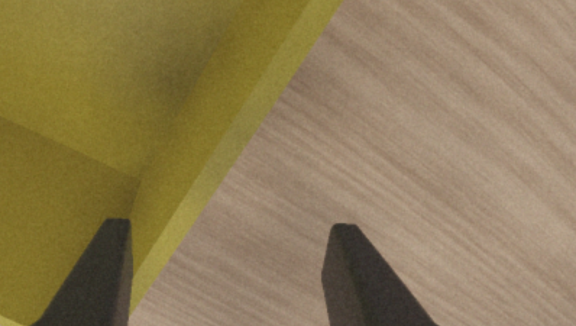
What distance is pixel (515, 223) from the camera at? -> 24.8 cm
How far apart are the bin near (34, 49) and pixel (251, 103) in real space, point to point? -> 12.0 cm
Say which is nearer to the lens: pixel (251, 103) or the bin near (34, 49). -> pixel (251, 103)
Tell me the distance from the camera to pixel (537, 223). -> 24.7 cm
What depth would a depth sensor at the camera report for pixel (543, 203)? -> 24.1 cm
Estimate the distance between the camera and pixel (31, 115). -> 21.6 cm
